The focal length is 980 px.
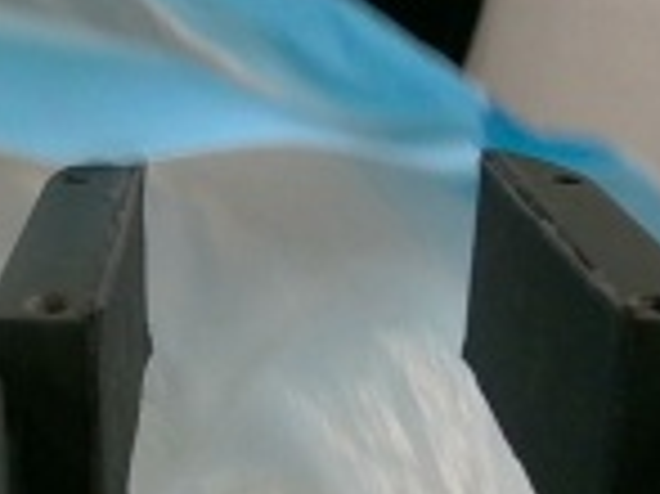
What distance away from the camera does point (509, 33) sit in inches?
77.39

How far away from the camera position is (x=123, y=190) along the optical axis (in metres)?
0.101

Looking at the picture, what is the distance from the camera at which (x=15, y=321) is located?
0.073 meters

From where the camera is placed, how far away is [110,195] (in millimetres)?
98

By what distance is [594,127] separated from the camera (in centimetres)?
193.0

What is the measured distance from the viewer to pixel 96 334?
75 mm

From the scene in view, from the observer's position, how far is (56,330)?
7.3 cm

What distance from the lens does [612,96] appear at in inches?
74.22
